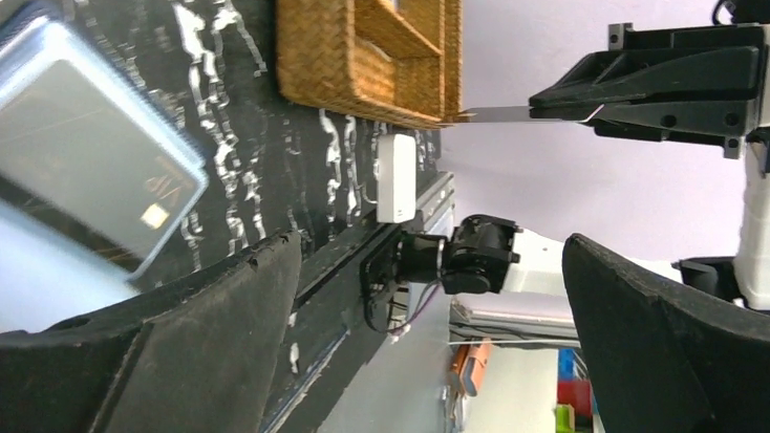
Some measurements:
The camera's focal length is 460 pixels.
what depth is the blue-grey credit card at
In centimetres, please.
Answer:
18.9
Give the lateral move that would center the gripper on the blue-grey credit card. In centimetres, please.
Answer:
left: 13.8
